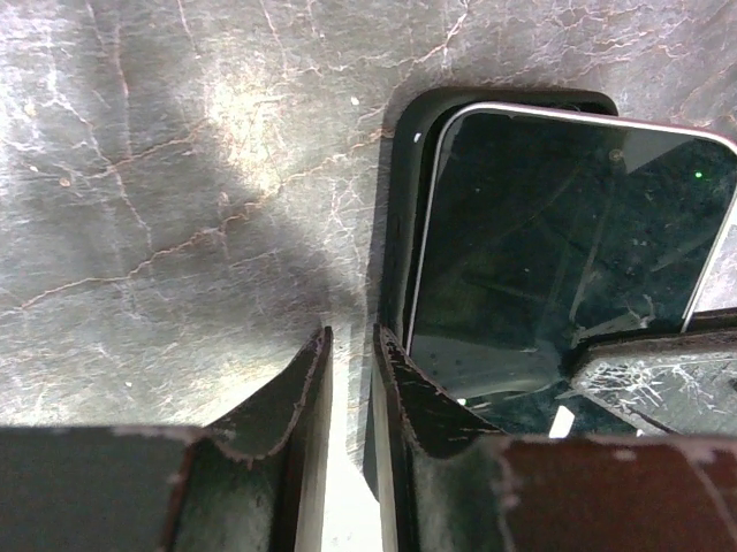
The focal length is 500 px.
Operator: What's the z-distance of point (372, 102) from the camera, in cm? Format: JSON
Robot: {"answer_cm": 12.6}
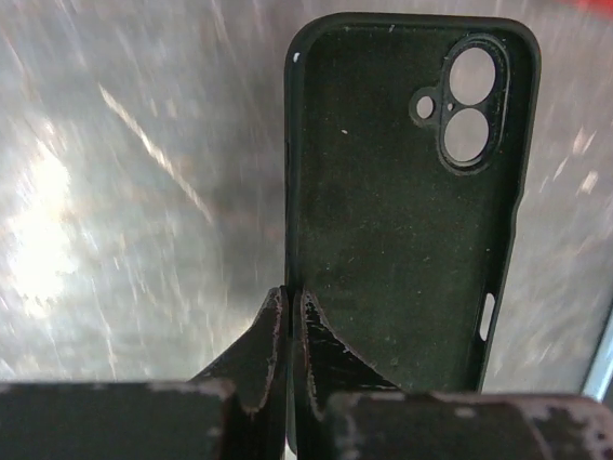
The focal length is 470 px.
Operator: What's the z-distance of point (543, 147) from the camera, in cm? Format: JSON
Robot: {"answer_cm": 24.9}
